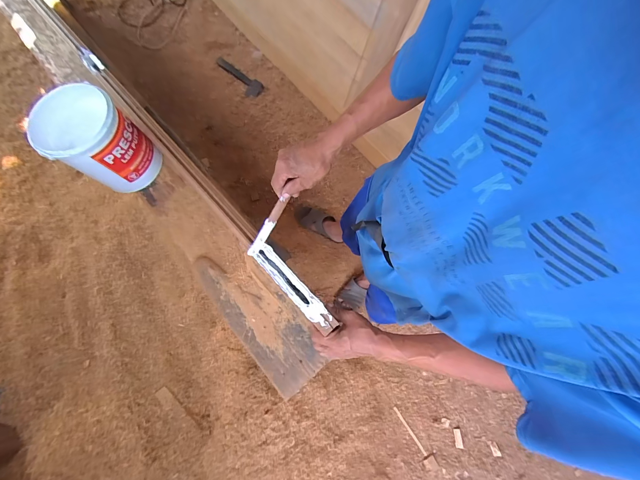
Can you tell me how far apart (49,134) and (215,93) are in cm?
105.7

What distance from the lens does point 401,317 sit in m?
0.594

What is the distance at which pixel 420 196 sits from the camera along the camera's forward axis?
1.032 ft

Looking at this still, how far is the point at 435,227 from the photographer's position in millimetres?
312

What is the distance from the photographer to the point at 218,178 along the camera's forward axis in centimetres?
140.1

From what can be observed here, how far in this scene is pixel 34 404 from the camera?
0.729m

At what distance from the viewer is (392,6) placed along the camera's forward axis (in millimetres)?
931

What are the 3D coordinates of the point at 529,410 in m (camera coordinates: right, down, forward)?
(0.264, 0.215, 0.343)

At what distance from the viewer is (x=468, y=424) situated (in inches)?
46.81

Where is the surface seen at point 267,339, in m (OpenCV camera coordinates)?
(-0.115, 0.218, 0.597)

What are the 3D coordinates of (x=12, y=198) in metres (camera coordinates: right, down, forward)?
(-0.937, -0.127, 0.828)

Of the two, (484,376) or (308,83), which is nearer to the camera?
(484,376)

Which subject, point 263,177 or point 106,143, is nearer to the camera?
point 106,143

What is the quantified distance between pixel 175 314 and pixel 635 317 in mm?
944

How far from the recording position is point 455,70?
23.2cm

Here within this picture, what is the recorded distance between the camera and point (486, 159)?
227mm

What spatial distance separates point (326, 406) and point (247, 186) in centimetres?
106.6

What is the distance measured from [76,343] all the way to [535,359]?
3.394ft

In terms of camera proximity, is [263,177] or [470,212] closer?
[470,212]

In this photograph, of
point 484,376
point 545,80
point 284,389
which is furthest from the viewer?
point 284,389

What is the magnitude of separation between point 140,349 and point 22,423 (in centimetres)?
30.8

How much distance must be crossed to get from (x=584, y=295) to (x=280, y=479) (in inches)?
44.06

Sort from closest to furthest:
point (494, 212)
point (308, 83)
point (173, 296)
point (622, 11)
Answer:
point (622, 11) < point (494, 212) < point (173, 296) < point (308, 83)
